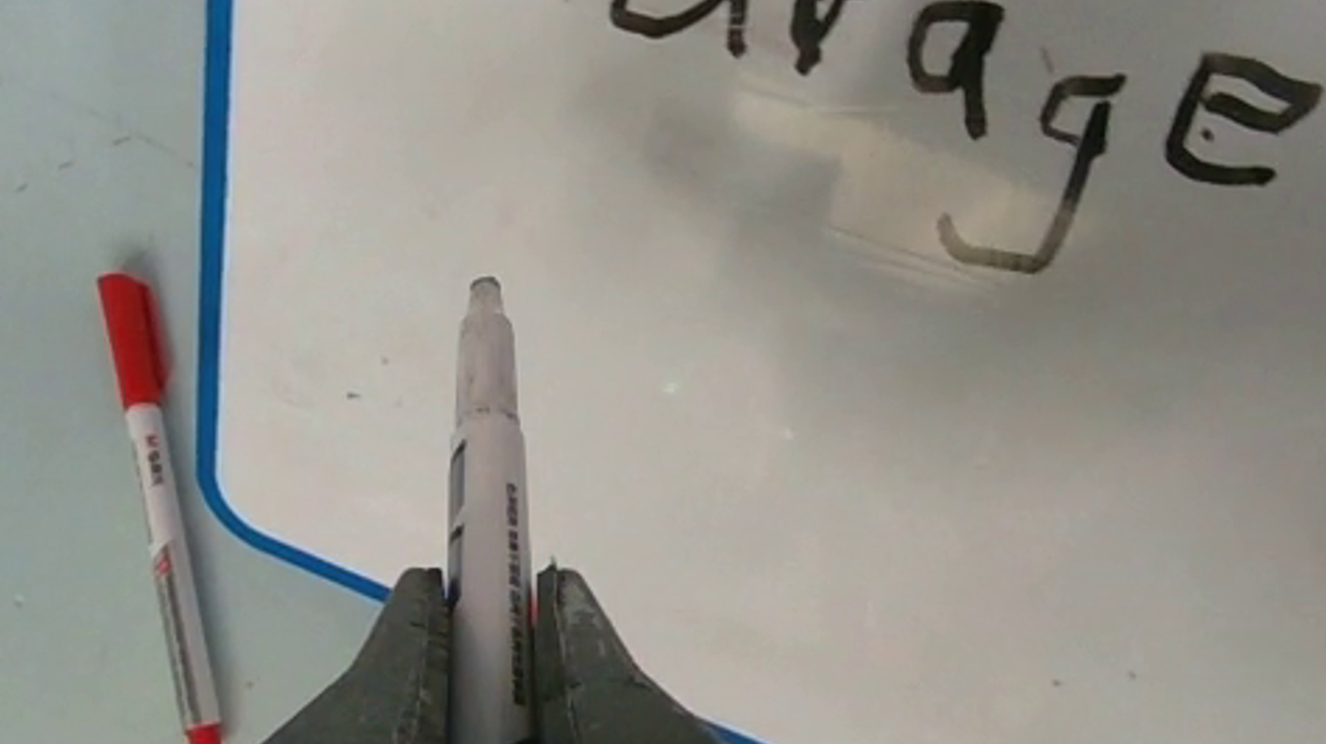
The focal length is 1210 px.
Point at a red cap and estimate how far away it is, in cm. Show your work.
Position in the image: (127, 309)
Opposite edges: (122, 273), (146, 403)
Span in the image = √((146 − 122)² + (403 − 273)²) = 132 px
Real span ≈ 4.0 cm
Distance = focal length × real span / span in the image = 1210 × 4.0 / 132 = 36.7 cm
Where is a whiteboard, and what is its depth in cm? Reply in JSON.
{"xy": [1075, 241], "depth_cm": 20.1}
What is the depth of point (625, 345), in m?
0.246
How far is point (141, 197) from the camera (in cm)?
36.9
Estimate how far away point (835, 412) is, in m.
0.237
